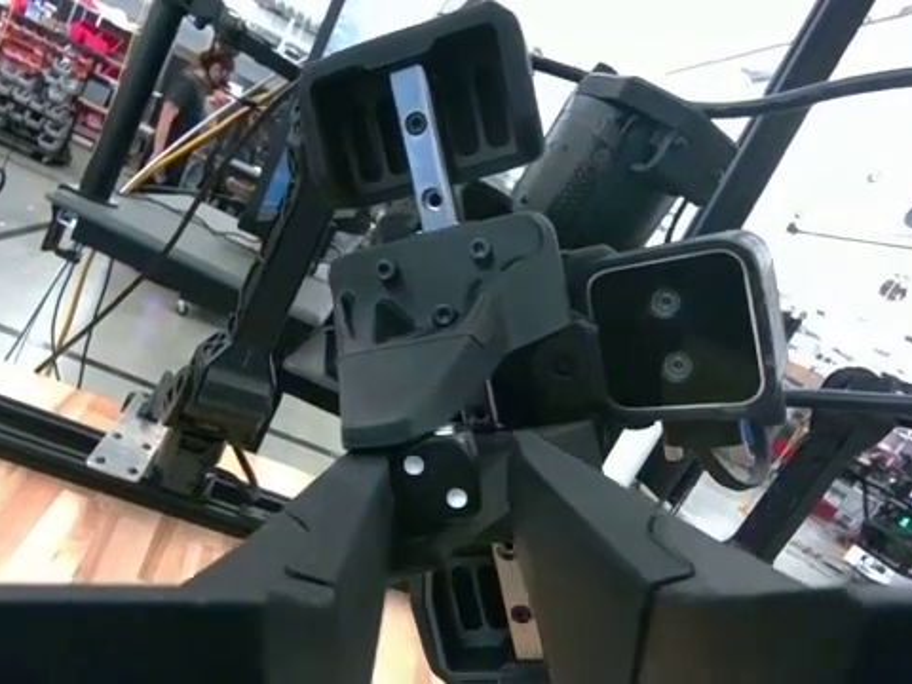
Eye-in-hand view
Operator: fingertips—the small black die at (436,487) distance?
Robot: About 1.4 cm.
